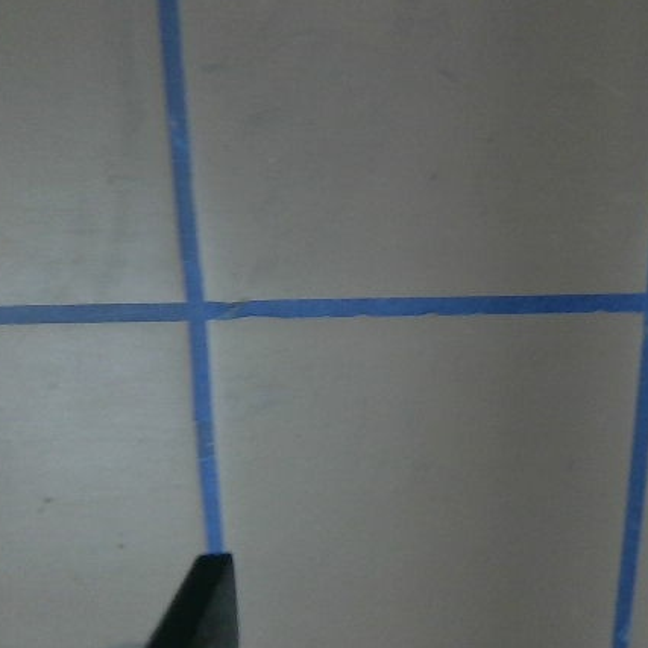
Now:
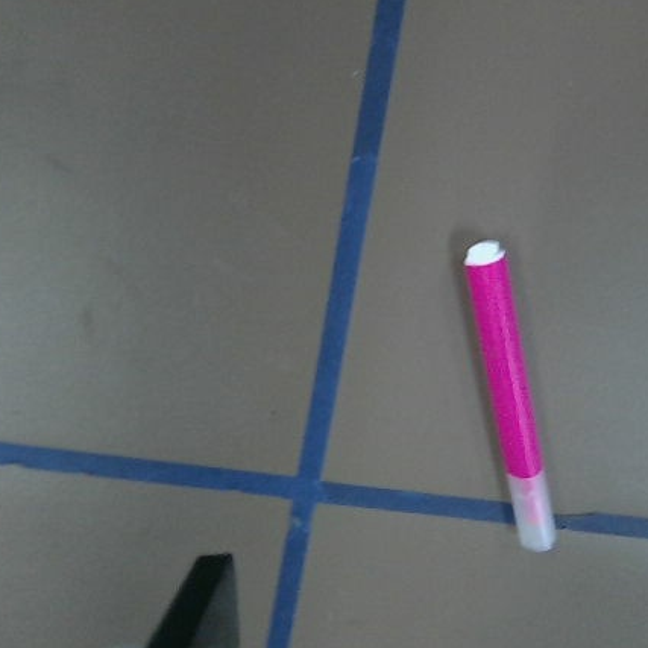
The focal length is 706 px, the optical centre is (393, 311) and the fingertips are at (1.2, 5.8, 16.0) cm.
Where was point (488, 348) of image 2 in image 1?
out of view
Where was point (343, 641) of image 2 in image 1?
out of view
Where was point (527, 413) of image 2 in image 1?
out of view
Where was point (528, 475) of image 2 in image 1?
out of view
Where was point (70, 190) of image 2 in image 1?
[454, 91]
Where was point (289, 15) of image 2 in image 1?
out of view
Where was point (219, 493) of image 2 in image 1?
[586, 315]
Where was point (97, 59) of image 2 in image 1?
out of view
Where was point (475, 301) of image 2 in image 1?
out of view
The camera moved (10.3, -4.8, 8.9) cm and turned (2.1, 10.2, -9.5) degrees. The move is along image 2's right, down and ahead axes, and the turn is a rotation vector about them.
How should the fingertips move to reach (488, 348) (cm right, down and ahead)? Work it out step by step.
Same point in image 1: out of view, so can't triangulate
Depth by eye ≈ 27.9 cm
Right of the camera = (x − centre x) × depth ÷ focal length = (488 − 393) × 27.9 ÷ 706 = 3.8 cm
Down from the camera = (y − centre y) × depth ÷ focal length = (348 − 311) × 27.9 ÷ 706 = 1.5 cm
Offset = (right, down, depth) − fingertips = (3.8, 1.5, 27.9) − (1.2, 5.8, 16.0) = (2.6, -4.3, 11.9) cm
If I closed now, would that point be between the fingertips? no
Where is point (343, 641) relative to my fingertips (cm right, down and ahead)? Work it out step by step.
Same point in image 1: out of view, so can't triangulate
Depth by eye ≈ 31.5 cm
Right of the camera = (x − centre x) × depth ÷ focal length = (343 − 393) × 31.5 ÷ 706 = -2.2 cm
Down from the camera = (y − centre y) × depth ÷ focal length = (641 − 311) × 31.5 ÷ 706 = 14.7 cm
Offset = (right, down, depth) − fingertips = (-2.2, 14.7, 31.5) − (1.2, 5.8, 16.0) = (-3.4, 8.9, 15.5) cm
If I closed now, would that point be between the fingertips? no
